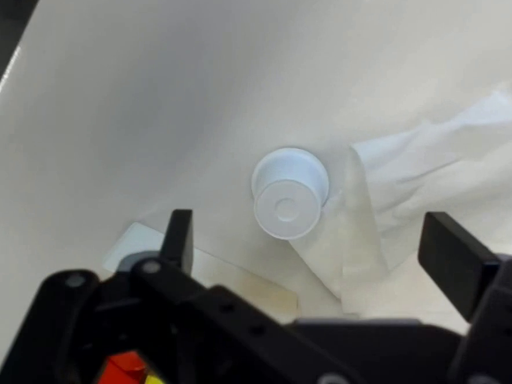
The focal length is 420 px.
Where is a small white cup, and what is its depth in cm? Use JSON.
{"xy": [290, 174], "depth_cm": 24.3}
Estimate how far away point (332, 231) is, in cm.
28.5
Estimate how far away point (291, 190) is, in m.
0.24
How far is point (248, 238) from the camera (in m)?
0.30
